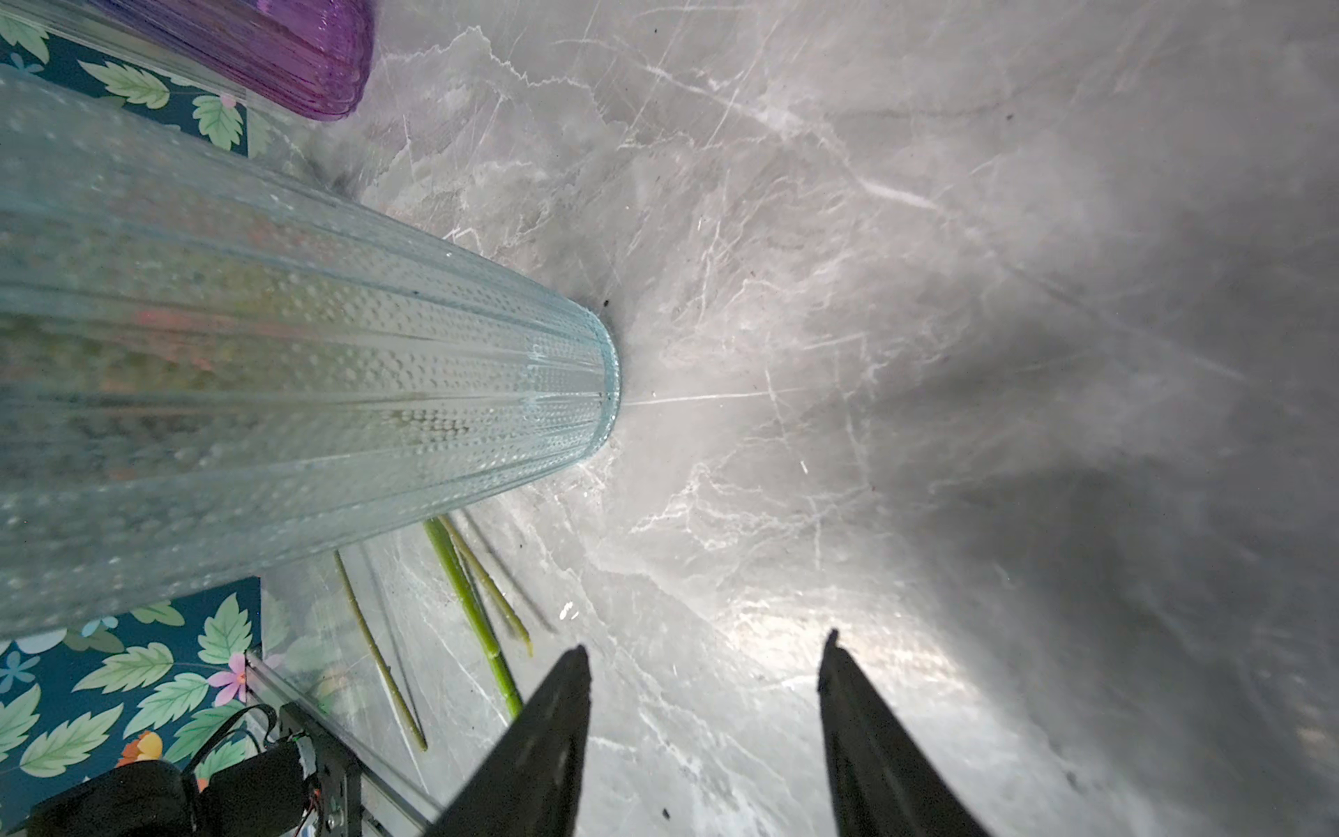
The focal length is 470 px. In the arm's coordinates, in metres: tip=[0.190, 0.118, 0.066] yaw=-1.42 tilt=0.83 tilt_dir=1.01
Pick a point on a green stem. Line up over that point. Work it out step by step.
Green stem: at (467, 553)
Going straight down, the gripper lands at: (818, 590)
Gap right in the picture ≈ -0.206 m
Gap up in the picture ≈ -0.021 m (as if seen from straight overhead; perspective puts the point's pixel above the landing spot)
Picture right, in the arm's axes = (cos(yaw), sin(yaw)) = (cos(-1.42), sin(-1.42)) = (0.150, -0.989)
Picture up, in the arm's axes = (-sin(yaw), cos(yaw)) = (0.989, 0.150)
Move = gap right × picture right + gap up × picture up = -0.206 × (0.150, -0.989) + (-0.021) × (0.989, 0.150) = (-0.052, 0.201) m
Target = tip + move = (0.190, 0.118) + (-0.052, 0.201) = (0.138, 0.319) m
Distance to move = √((-0.052)² + 0.201²) = 0.208 m
Already lined up (within 0.02 m)? 0.208 ≥ 0.02, so no
